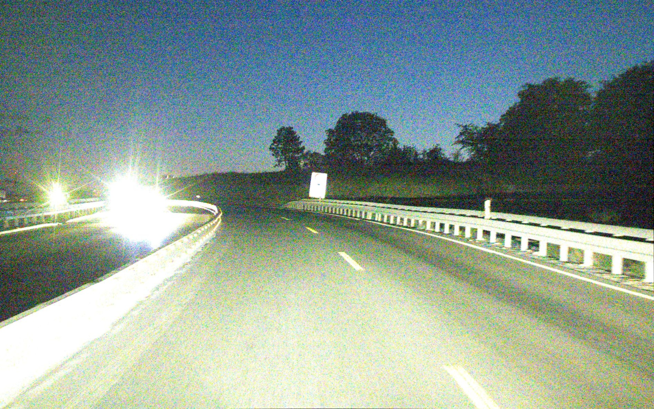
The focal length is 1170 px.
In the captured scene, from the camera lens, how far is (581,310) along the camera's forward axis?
15114 mm

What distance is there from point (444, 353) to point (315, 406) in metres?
2.99

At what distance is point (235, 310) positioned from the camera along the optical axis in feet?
47.4

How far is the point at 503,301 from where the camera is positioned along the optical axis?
16.3 metres

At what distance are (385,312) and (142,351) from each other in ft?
14.3

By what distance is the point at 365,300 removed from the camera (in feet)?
52.4

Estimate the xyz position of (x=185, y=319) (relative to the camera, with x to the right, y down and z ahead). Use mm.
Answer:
(-1605, 1365, 13429)

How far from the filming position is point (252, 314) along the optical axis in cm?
1400

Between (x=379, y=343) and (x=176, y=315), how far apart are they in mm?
3297

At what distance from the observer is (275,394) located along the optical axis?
27.9ft

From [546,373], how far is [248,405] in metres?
2.86

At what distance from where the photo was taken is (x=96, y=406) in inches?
323

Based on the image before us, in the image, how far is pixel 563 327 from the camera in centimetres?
1324

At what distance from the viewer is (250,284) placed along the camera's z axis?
717 inches

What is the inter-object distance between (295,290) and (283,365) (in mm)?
7392

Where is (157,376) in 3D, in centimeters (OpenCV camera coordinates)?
(-135, 141, 941)

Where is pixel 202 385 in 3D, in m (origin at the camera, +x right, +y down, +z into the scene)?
(-0.94, 1.42, 8.98)

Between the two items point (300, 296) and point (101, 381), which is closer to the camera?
point (101, 381)

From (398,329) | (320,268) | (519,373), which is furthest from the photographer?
(320,268)

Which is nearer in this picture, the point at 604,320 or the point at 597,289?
the point at 604,320

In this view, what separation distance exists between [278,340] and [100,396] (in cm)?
343

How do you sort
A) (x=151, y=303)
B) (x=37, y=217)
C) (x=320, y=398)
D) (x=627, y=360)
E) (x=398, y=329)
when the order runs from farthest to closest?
(x=37, y=217), (x=151, y=303), (x=398, y=329), (x=627, y=360), (x=320, y=398)
